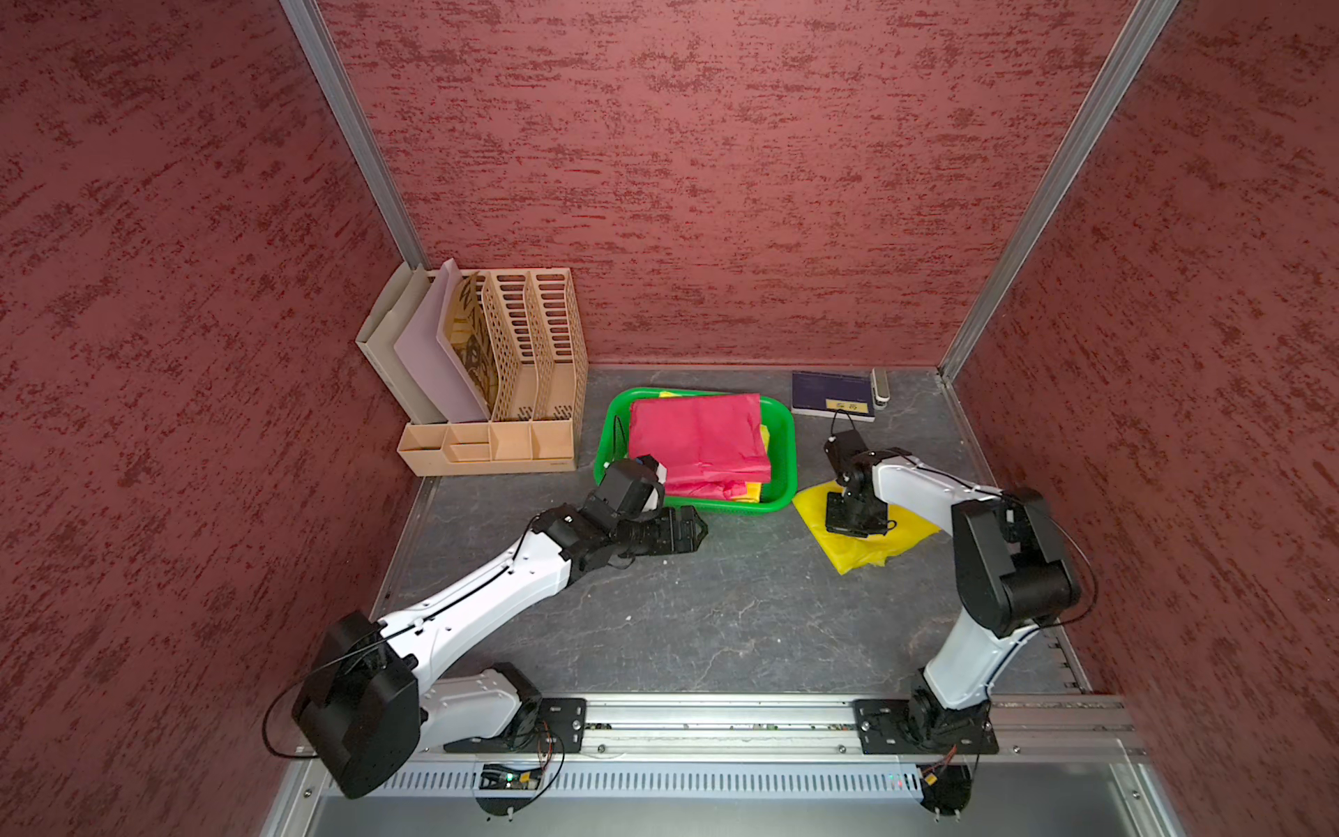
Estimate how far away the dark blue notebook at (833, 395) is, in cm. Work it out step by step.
Actual span ~ 18.3 cm
Endpoints: (793, 392), (873, 398)
Apparent span = sqrt((873 - 793)**2 + (398 - 392)**2) = 80 px
Focal length ~ 500 px
Distance from the camera = focal length * actual span / apparent span = 500 * 18.3 / 80 = 114.4 cm
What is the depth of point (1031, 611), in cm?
49.1
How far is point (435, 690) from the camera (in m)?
0.527
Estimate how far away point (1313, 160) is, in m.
0.548
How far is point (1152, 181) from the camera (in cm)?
73.6
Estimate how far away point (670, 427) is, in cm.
98.5
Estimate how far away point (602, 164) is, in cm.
88.3
